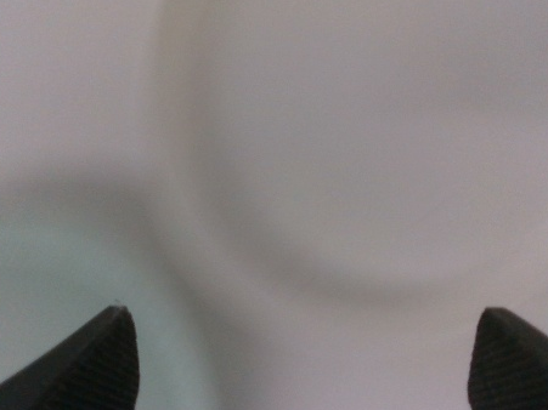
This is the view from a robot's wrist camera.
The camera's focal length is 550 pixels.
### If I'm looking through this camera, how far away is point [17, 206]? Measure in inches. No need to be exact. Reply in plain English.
Point [17, 206] sits 8 in from the camera.

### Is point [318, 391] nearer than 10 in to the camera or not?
yep

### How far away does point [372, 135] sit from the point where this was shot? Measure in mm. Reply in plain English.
From where the picture was taken, point [372, 135] is about 205 mm away.

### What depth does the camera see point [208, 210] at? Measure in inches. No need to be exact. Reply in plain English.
The distance from the camera to point [208, 210] is 8 in.

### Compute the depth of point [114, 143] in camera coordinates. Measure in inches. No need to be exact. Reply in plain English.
The range from the camera to point [114, 143] is 8 in.

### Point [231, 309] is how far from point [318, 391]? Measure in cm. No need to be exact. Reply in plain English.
Measured in 3D, the distance from point [318, 391] to point [231, 309] is 4 cm.

